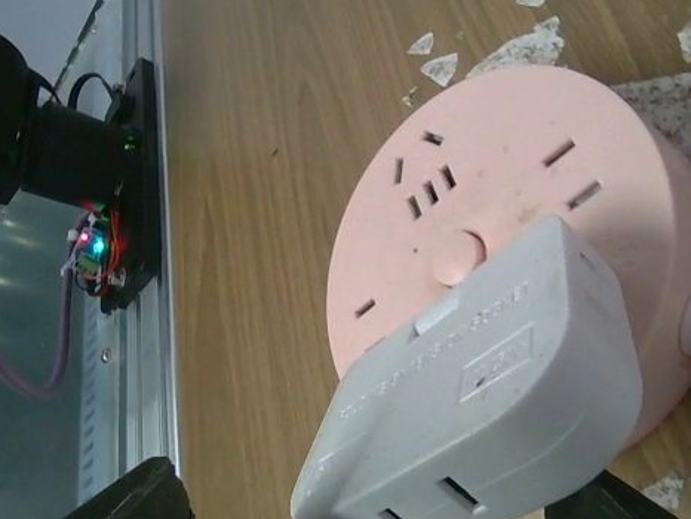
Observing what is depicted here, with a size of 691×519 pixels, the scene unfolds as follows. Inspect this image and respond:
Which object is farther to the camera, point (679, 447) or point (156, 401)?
point (156, 401)

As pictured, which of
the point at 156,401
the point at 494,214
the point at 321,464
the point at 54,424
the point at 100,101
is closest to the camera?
the point at 321,464

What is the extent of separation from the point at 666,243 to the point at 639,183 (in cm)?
1.4

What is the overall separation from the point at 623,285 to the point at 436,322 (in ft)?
0.118

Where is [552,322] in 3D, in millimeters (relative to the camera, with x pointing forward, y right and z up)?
(78, 28, -9)

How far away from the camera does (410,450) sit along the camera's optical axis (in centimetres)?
8.4

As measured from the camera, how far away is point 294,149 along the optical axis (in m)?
0.269

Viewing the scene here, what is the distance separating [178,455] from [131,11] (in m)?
0.428

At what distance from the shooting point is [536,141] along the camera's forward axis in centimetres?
13.0

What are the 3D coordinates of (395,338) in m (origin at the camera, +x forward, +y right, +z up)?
(0.124, 0.011, -0.017)

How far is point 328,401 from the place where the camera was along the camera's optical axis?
20.9cm

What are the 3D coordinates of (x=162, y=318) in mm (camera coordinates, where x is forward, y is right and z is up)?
(337, -105, -34)

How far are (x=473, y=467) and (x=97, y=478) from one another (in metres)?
0.338

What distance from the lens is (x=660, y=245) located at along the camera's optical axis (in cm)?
10.4

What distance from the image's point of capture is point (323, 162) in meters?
0.248

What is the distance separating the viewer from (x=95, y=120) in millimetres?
393

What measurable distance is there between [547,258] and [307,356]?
0.144m

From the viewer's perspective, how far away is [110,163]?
0.387 metres

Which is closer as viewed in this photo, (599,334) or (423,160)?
(599,334)

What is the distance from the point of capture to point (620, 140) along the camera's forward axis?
0.116 metres

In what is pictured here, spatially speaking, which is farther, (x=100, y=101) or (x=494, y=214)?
(x=100, y=101)

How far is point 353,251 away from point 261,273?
0.105 m

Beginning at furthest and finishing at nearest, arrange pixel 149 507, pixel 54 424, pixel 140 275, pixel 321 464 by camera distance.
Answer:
pixel 54 424 → pixel 140 275 → pixel 321 464 → pixel 149 507
